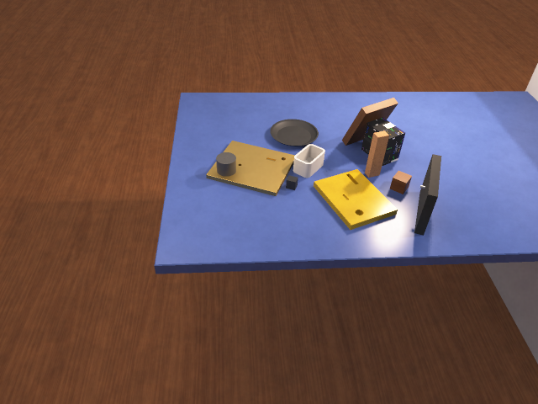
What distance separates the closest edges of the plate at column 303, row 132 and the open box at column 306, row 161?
about 38 millimetres

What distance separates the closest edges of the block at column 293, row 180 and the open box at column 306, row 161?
about 39 millimetres

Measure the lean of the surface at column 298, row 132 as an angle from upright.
about 90 deg

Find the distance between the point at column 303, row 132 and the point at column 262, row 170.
about 226 millimetres

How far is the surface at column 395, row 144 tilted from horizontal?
about 90 deg

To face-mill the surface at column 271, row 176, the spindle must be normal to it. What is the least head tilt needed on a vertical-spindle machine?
about 0 deg

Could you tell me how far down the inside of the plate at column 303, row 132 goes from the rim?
about 12 millimetres

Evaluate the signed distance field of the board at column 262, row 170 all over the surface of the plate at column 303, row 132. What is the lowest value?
about 34 millimetres

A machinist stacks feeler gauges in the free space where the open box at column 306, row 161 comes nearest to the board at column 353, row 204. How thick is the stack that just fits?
about 35 millimetres

